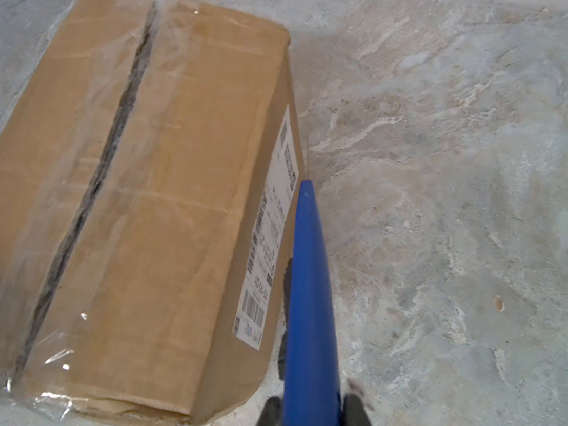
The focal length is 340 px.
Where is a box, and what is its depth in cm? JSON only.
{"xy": [100, 295], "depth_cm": 13.7}
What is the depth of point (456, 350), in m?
0.268
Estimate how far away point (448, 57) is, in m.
0.361
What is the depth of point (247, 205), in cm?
15.1
